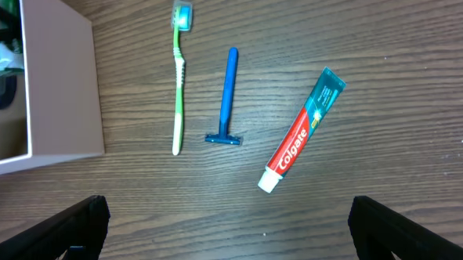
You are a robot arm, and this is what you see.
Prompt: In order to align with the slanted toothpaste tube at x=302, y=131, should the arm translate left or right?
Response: Right

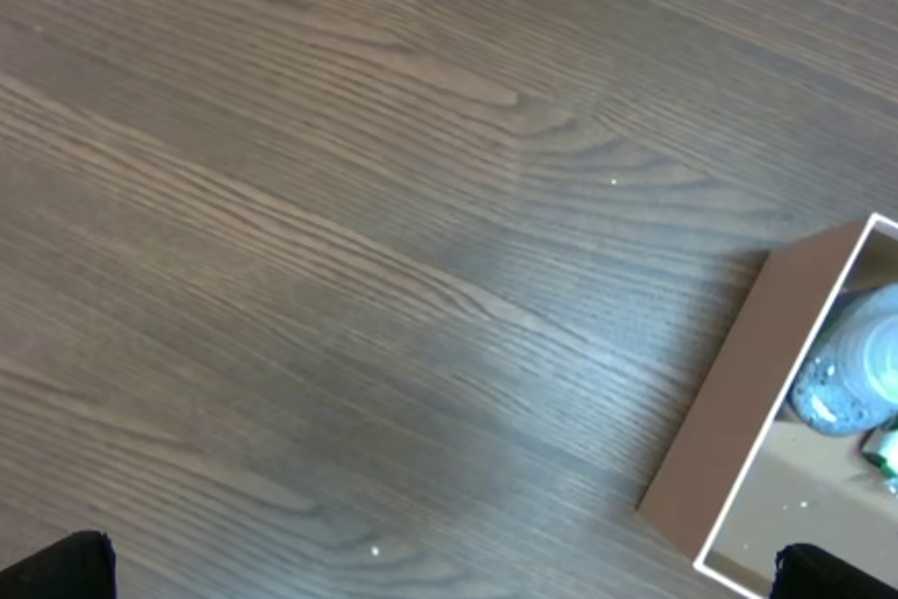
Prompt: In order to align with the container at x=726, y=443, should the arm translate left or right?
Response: Right

